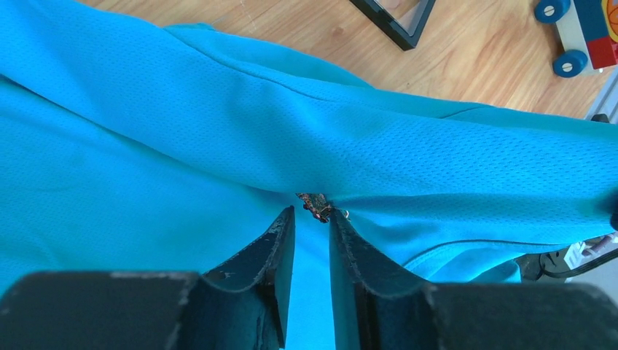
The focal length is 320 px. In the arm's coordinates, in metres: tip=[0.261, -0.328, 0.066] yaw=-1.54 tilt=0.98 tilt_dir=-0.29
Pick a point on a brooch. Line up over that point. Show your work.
Brooch: at (315, 206)
Spot straight below the gripper: (311, 214)
Gap right in the picture: about -0.002 m
Gap up in the picture: about 0.004 m
Picture right, in the arm's axes = (cos(yaw), sin(yaw)) = (cos(-1.54), sin(-1.54)) = (0.031, -1.000)
Picture up, in the arm's axes = (-sin(yaw), cos(yaw)) = (1.000, 0.031)
Move = gap right * picture right + gap up * picture up = -0.002 * (0.031, -1.000) + 0.004 * (1.000, 0.031) = (0.004, 0.002) m
Target = tip + move = (0.261, -0.328) + (0.004, 0.002) = (0.265, -0.326) m
Distance to move = sqrt(0.004^2 + 0.002^2) = 0.004 m
Lined up before moving (within 0.02 m)? 0.004 < 0.02, so yes
